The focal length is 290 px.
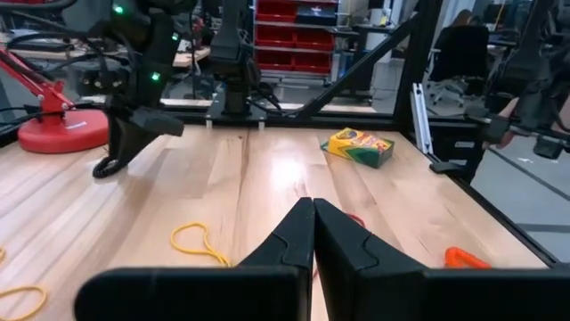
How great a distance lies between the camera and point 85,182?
0.390 meters

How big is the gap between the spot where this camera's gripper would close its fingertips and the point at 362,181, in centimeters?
34.5

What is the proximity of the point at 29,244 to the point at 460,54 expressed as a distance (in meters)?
4.044

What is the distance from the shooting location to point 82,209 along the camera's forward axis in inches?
13.31

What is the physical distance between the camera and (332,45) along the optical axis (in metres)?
3.649

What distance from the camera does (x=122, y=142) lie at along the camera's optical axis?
0.390 meters

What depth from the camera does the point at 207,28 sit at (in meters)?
2.298

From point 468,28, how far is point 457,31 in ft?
0.345

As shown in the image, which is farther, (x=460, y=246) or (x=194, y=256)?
(x=460, y=246)

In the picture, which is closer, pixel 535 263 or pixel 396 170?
pixel 535 263

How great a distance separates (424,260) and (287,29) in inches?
155.29

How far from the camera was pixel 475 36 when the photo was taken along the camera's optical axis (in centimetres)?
323.3

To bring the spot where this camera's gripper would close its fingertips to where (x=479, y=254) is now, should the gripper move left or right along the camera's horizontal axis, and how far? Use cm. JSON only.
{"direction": "right", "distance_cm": 19.9}

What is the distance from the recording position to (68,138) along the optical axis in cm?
45.9

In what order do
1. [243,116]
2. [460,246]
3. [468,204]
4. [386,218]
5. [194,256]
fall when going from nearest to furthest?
[194,256] → [460,246] → [386,218] → [468,204] → [243,116]

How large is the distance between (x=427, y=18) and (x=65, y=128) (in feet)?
2.209

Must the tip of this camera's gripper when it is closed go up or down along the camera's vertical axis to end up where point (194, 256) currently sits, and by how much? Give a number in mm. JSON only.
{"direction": "down", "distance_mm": 73}

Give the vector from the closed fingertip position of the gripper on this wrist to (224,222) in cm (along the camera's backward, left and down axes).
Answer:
(-22.4, 8.2, 5.0)

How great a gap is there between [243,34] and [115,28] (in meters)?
0.266

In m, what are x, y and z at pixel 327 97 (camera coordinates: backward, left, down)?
(-0.610, -0.084, -0.138)

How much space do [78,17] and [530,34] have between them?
735mm

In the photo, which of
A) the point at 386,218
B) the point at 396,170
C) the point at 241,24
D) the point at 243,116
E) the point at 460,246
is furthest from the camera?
the point at 243,116

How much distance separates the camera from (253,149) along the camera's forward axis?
20.28 inches

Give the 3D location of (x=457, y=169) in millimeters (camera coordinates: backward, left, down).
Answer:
(-475, -282, 11)

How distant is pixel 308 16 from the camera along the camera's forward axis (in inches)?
142.47

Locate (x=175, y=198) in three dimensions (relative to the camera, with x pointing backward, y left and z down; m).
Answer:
(-0.369, 0.144, 0.045)

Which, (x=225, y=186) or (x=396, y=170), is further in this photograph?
(x=396, y=170)
